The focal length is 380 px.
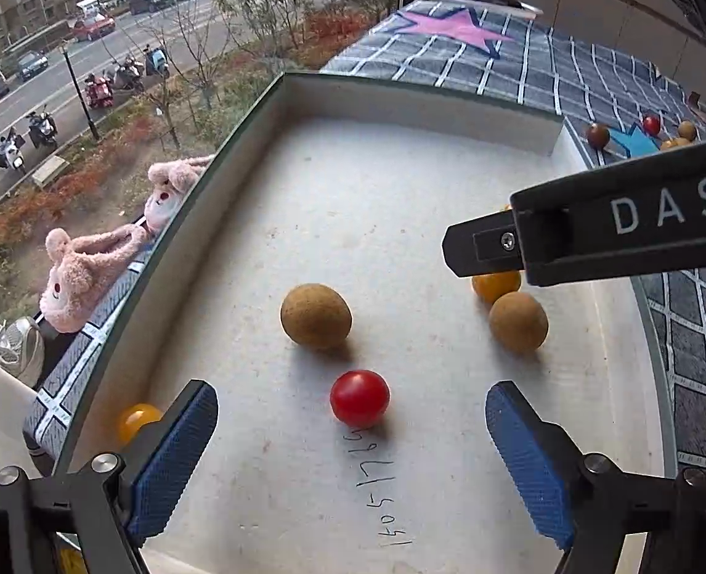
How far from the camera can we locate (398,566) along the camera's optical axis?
103 millimetres

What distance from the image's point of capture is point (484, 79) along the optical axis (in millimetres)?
326

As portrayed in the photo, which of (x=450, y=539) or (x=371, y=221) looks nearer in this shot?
(x=450, y=539)

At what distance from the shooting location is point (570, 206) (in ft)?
0.204

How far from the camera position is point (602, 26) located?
1027 millimetres

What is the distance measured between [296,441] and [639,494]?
11.1 centimetres

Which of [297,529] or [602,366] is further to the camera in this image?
[602,366]

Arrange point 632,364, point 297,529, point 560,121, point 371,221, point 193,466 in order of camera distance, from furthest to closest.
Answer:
point 560,121
point 371,221
point 632,364
point 297,529
point 193,466

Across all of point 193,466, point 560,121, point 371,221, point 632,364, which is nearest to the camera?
point 193,466

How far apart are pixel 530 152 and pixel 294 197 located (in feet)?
0.574

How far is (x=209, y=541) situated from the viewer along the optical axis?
0.105 meters

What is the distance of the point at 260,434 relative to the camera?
129 millimetres

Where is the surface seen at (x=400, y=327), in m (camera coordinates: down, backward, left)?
(0.017, -0.157, -0.020)

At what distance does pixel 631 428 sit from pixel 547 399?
4.3 centimetres

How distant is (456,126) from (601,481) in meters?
0.245

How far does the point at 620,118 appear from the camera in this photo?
1.016ft

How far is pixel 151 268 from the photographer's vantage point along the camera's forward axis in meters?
0.136

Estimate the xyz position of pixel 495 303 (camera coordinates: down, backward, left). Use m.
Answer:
(0.007, -0.149, -0.058)

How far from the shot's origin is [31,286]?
112.3 cm

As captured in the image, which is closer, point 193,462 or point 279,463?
point 193,462

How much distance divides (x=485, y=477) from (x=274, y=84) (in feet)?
0.827

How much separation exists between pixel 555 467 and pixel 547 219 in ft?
0.177

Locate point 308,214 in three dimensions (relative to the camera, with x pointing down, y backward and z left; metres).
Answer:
(-0.038, -0.197, 0.023)
